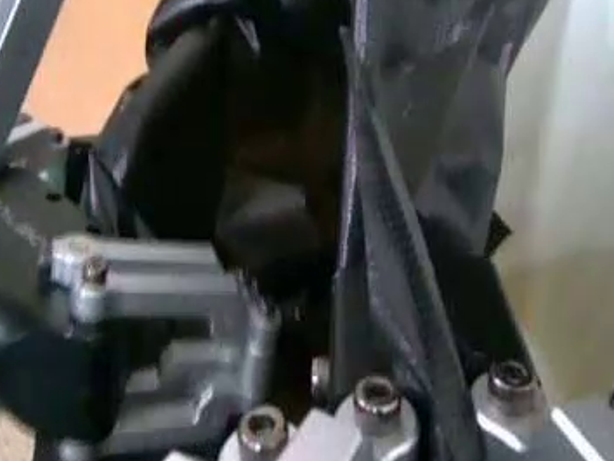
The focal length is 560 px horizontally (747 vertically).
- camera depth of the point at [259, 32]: 21.5 centimeters
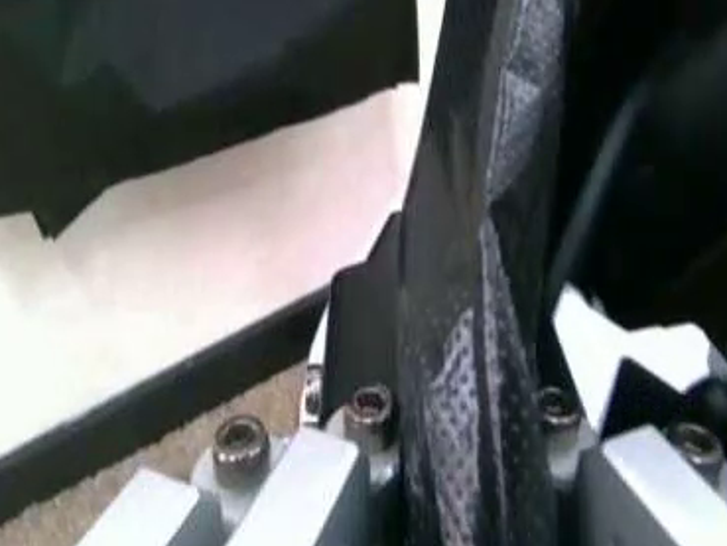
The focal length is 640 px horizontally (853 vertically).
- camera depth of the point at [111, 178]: 41.6 centimeters
